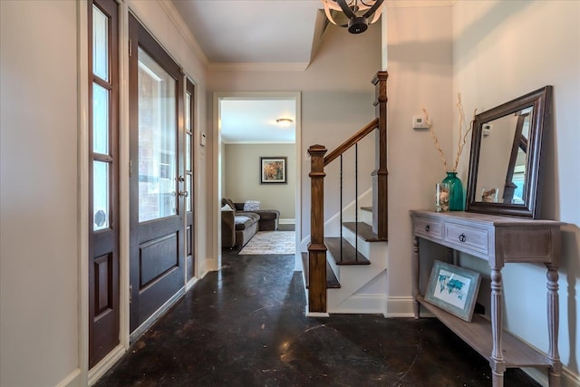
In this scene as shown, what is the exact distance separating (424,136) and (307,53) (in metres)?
1.60

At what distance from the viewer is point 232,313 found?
217 cm

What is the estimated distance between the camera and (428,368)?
4.91ft

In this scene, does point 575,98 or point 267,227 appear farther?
point 267,227

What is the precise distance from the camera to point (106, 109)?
155 centimetres

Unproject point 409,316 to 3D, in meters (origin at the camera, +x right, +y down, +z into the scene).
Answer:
(0.90, 0.93, 2.10)

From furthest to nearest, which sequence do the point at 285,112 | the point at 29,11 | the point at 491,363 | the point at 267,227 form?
the point at 267,227, the point at 285,112, the point at 491,363, the point at 29,11

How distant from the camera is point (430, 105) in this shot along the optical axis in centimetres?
210

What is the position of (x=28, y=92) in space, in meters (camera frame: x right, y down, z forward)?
(-1.00, -0.38, 1.06)

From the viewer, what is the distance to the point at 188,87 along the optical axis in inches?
110

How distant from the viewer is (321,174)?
2074 millimetres

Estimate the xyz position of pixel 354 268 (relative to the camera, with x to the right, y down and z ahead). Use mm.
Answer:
(496, 576, 2125)

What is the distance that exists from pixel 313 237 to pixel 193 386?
3.86 ft

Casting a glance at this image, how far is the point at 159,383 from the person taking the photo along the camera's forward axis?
54.2 inches

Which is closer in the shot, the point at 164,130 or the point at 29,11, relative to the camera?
the point at 29,11

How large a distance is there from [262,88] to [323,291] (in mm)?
2343

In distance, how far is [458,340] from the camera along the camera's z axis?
5.84ft

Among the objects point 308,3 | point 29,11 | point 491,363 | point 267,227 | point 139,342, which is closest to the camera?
point 29,11

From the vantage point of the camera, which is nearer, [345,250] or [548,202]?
[548,202]

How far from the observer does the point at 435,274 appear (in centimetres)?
195

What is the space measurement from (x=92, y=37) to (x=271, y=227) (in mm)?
5491

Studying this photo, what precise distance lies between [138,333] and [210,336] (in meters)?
0.48

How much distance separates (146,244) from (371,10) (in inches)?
79.2
